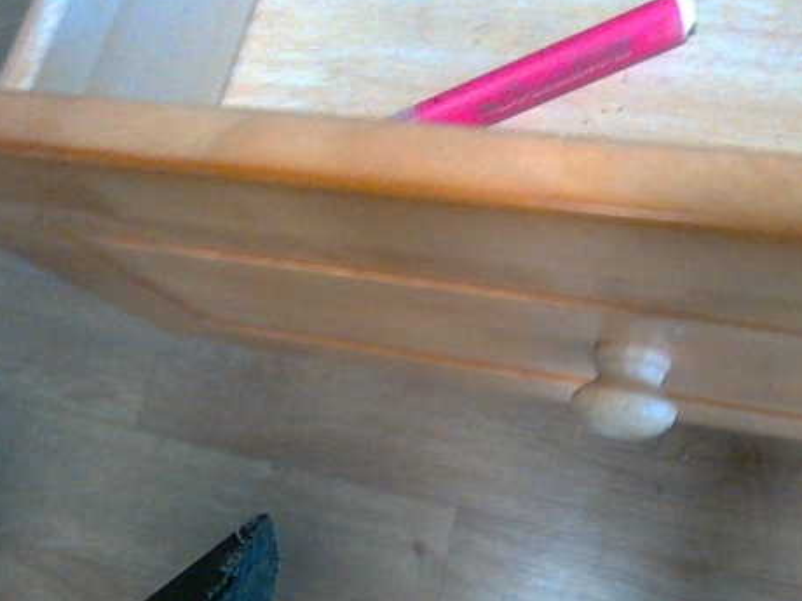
> How far are the tips of the gripper jaws from the round pale knob? Tell me briefly.
Looks like 6.7 cm.
> Should the end effector go left or right so it's aligned with the pink marker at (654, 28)? Answer in a sentence.
Pretty sure it's right.
> Along the gripper's pointing direction, would the pink marker lie beyond a 10 cm advance? Answer yes or no.
yes
